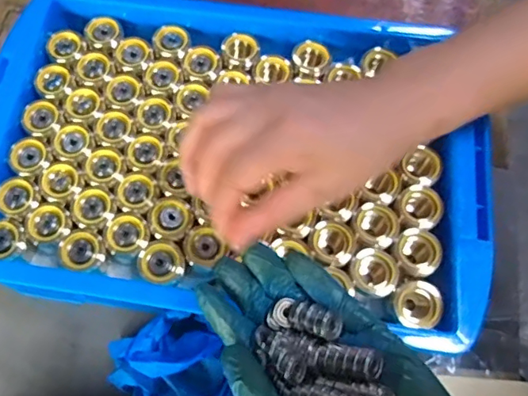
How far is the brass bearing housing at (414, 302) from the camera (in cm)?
32.3
